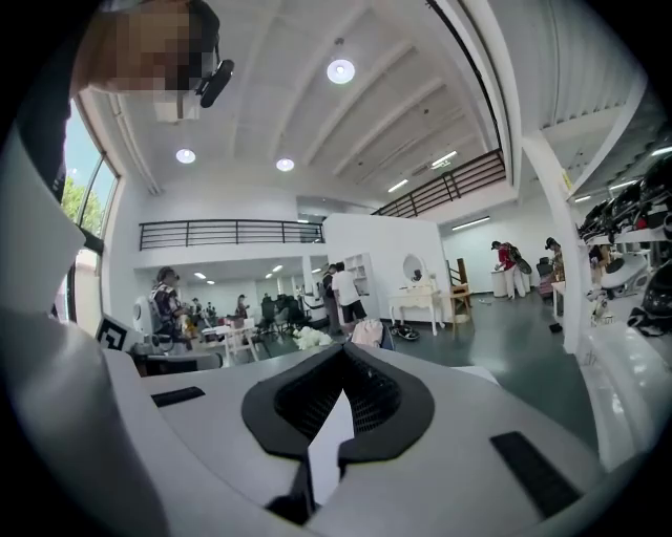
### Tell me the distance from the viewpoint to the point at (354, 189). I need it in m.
7.188 metres

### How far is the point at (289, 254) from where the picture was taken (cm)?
487.5 centimetres

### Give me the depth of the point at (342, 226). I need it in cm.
488.2 centimetres

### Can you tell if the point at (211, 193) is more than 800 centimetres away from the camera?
No

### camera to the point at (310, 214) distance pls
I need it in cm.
683.4 centimetres

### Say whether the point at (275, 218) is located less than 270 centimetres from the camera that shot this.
No

